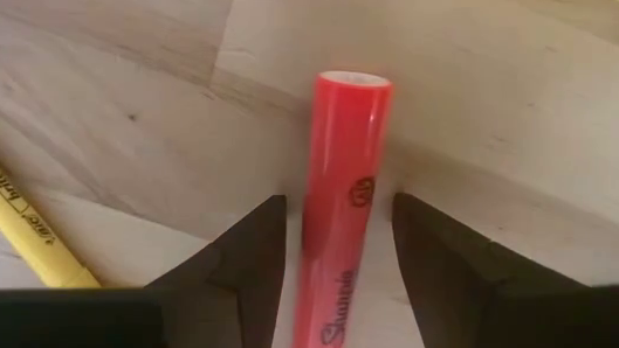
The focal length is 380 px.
- A person stands in front of the camera, facing it. Which of their hands, left or right, is farther from the yellow marker seen at x=1, y=195?
- left
- The arm sets a ruler down so it separates the yellow marker seen at x=1, y=195 from the red marker seen at x=346, y=154. Which side of the ruler is the red marker seen at x=346, y=154 on in the image, right or left?
- right
